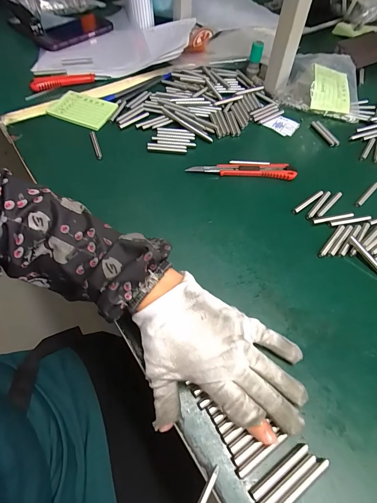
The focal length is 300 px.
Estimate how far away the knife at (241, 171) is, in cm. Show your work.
Edges: (185, 169), (297, 174)
Physical span across the line of sight ≈ 16.0 cm
Span in pixels = √((297 − 185)² + (174 − 169)²) = 112 px
Depth = focal length × physical span ÷ span in pixels = 300 × 16.0 ÷ 112 = 42.9 cm
